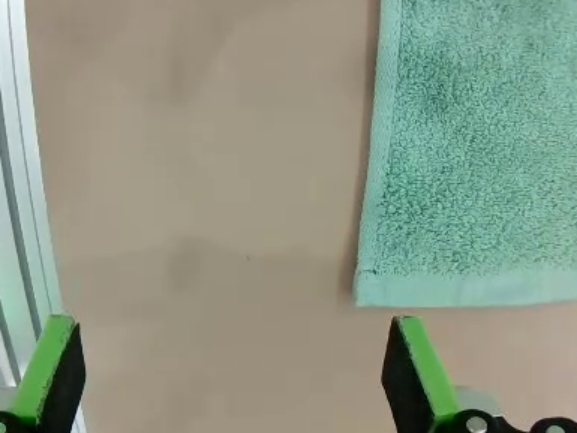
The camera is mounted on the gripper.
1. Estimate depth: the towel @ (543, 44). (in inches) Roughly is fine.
approximately 8 in
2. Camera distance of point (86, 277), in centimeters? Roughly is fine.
approximately 22 cm
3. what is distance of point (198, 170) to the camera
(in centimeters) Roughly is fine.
approximately 21 cm
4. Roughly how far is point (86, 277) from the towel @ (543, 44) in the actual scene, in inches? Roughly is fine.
approximately 8 in
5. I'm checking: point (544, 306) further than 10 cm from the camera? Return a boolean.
true
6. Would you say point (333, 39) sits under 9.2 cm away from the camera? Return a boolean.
false
